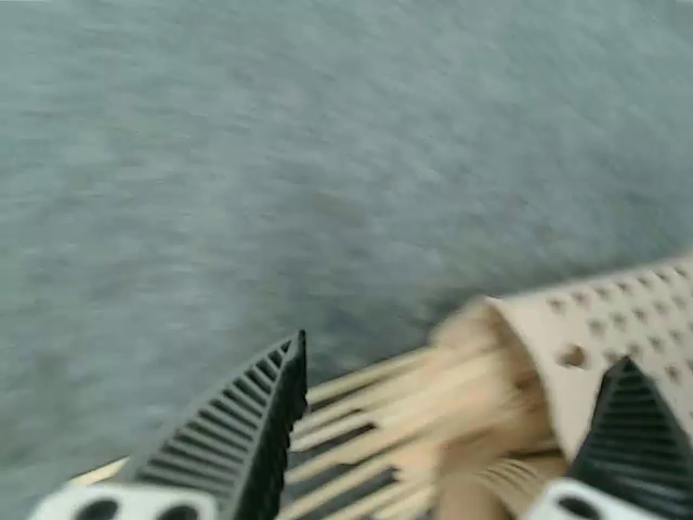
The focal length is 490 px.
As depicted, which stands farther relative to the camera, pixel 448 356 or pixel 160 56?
pixel 160 56

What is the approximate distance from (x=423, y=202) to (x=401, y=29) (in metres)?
0.175

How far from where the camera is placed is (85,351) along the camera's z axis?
239mm

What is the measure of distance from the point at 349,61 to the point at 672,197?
0.920 feet

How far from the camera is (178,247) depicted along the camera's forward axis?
0.275m

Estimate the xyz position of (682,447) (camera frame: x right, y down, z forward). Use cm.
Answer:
(5.9, 3.3, 8.5)

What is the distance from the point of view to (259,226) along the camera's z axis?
293mm

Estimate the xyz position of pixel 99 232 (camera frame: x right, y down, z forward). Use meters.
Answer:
(-0.134, -0.015, 0.268)

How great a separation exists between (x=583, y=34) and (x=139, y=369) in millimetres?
494

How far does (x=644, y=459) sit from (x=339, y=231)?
0.764ft

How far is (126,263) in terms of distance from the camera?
264 millimetres

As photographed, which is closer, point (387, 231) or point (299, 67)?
point (387, 231)

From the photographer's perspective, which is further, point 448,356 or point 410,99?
point 410,99

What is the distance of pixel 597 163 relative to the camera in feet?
1.287

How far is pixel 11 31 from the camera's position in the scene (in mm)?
316

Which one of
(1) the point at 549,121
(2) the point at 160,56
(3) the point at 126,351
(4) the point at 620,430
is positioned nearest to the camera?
(4) the point at 620,430

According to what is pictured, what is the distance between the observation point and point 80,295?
0.250m

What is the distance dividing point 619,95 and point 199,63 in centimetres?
36.4

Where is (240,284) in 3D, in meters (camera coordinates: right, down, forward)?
(-0.058, 0.013, 0.273)

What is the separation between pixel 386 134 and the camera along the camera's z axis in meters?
0.352

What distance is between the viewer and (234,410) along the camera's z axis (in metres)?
0.095

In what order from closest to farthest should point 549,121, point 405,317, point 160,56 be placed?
1. point 405,317
2. point 160,56
3. point 549,121

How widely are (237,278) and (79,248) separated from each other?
0.084 metres
